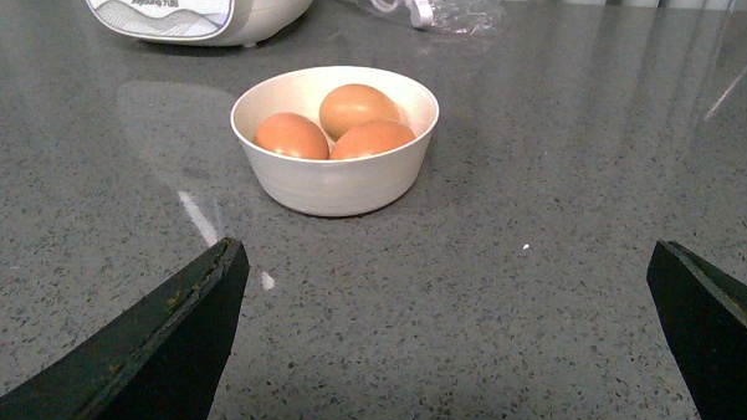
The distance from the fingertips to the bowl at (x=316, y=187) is 16 cm.
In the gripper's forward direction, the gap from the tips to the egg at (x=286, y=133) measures 16 cm.
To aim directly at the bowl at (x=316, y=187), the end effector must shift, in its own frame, down.
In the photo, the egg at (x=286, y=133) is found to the left of the gripper.
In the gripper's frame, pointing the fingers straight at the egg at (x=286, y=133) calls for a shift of 7 cm to the left and 6 cm down.
